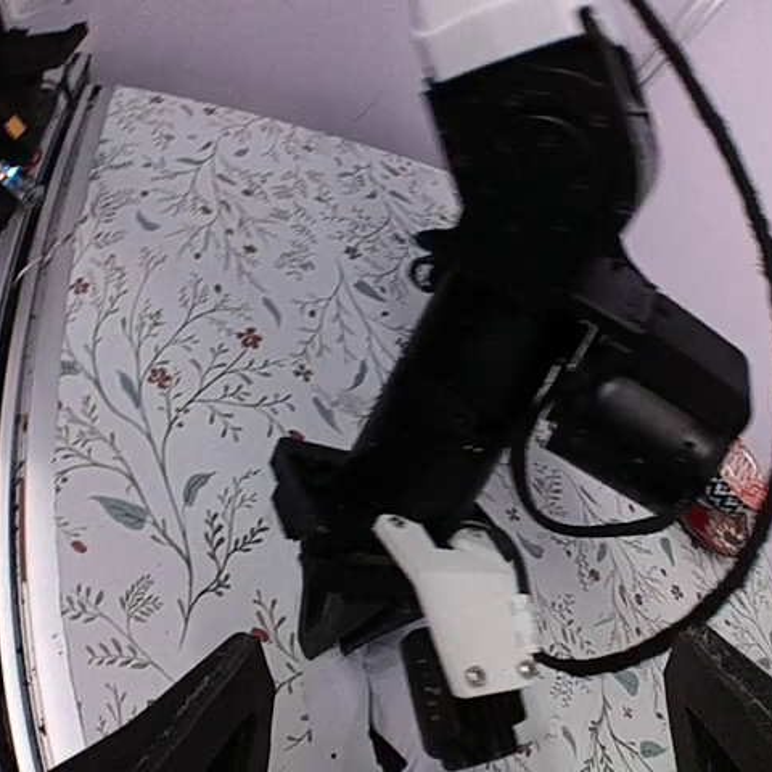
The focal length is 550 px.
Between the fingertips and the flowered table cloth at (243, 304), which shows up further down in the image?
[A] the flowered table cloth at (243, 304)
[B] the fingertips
[B] the fingertips
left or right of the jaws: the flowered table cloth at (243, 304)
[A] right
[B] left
[B] left
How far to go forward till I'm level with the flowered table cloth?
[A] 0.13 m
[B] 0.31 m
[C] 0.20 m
[B] 0.31 m
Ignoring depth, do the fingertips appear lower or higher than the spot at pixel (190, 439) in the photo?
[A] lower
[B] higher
[A] lower
